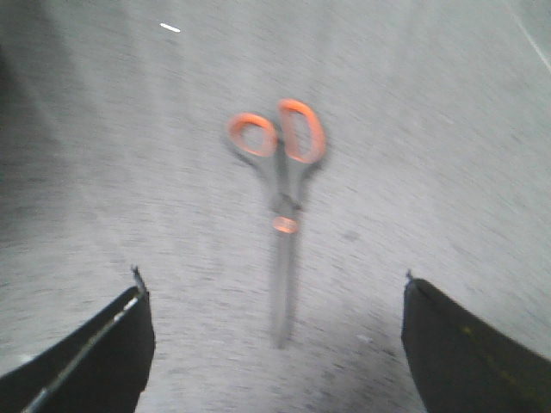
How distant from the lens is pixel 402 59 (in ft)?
1.283

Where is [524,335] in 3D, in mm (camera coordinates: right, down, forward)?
(150, 84, 260)

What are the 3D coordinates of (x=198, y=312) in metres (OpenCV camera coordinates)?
(-0.050, 0.072, 0.263)

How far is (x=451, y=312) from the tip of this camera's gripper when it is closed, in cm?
4.5

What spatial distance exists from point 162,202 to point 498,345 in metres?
0.259

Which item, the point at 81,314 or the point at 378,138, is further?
the point at 378,138

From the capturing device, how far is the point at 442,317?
0.089m

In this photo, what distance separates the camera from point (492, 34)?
1.360 ft

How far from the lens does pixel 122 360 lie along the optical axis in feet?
0.298

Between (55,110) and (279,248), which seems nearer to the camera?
(279,248)

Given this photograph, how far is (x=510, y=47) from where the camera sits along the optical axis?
0.405 meters

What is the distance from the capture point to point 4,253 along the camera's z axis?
0.924 ft

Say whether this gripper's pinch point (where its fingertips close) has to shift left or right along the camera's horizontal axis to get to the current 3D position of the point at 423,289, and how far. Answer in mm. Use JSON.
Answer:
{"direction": "right", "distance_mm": 35}

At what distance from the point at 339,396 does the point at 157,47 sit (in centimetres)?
32.9

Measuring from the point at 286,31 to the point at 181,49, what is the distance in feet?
0.334

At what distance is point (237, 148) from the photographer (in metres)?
0.322

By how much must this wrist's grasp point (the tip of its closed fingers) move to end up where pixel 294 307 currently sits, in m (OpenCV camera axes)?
(0.009, 0.038, 0.149)

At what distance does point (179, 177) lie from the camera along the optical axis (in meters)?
0.317

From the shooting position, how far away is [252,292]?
271 millimetres

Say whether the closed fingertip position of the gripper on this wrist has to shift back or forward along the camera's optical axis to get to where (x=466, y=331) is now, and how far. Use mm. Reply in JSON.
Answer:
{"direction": "back", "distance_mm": 34}

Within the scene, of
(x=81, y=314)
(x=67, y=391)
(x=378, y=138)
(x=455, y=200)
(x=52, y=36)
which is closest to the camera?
(x=67, y=391)

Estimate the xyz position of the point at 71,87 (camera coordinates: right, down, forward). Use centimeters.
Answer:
(-17.7, -9.4, 36.4)

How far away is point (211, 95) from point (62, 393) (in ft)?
1.042

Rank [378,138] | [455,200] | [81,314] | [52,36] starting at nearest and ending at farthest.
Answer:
1. [81,314]
2. [455,200]
3. [378,138]
4. [52,36]

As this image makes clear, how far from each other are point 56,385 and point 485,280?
0.271m

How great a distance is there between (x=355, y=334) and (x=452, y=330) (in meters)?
0.183

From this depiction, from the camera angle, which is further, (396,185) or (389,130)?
(389,130)
